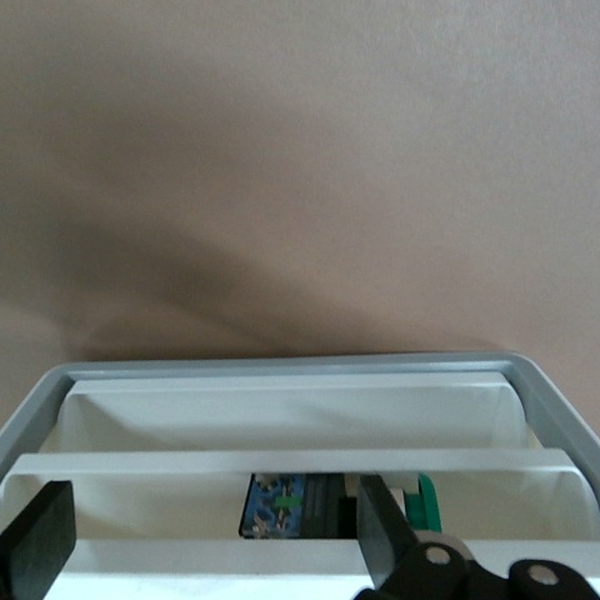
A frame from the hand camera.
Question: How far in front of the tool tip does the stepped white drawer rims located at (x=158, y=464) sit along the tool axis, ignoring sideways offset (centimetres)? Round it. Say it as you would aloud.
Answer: five centimetres

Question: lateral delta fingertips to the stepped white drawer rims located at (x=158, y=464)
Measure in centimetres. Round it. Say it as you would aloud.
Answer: three centimetres left

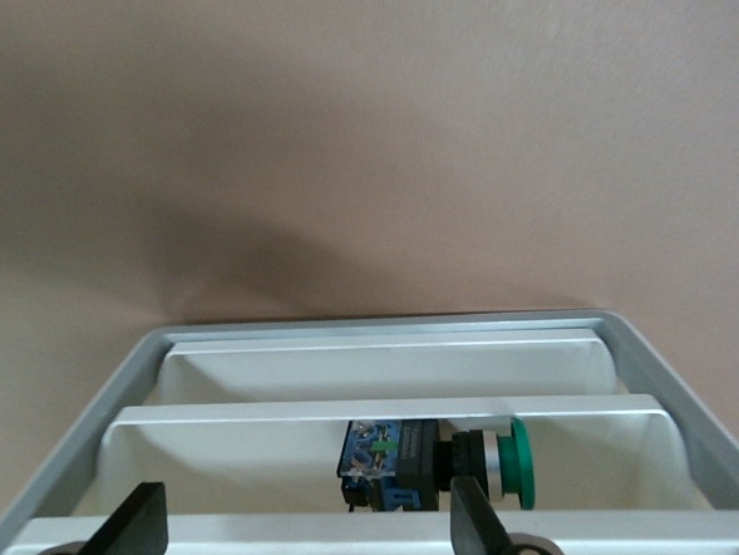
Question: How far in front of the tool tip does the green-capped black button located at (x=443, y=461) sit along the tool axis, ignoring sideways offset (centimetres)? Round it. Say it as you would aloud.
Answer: four centimetres

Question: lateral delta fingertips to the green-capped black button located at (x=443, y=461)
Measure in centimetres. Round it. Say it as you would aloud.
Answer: five centimetres right

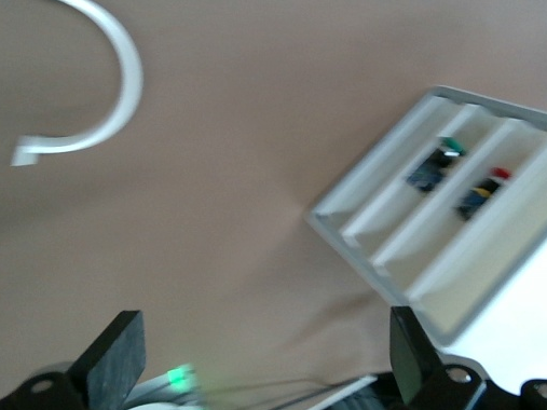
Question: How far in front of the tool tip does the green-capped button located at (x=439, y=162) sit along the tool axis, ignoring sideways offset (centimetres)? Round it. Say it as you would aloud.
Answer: thirty-eight centimetres

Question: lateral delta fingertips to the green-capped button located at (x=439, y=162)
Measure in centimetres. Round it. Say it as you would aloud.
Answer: nineteen centimetres right

